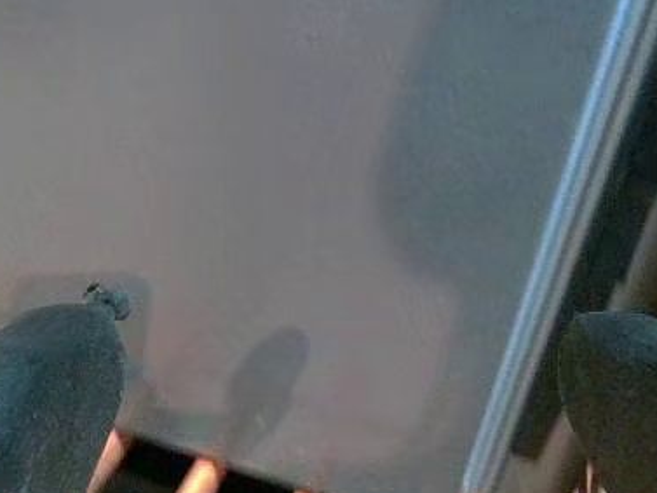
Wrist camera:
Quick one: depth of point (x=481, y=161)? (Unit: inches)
7.5 inches.
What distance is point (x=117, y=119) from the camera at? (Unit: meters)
0.220 meters.
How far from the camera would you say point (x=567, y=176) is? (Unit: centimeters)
18.5 centimeters.
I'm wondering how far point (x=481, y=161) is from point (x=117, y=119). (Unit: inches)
4.4 inches.
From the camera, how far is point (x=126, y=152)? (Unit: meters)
0.226 meters.
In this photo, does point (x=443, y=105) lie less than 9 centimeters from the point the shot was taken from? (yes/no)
No.
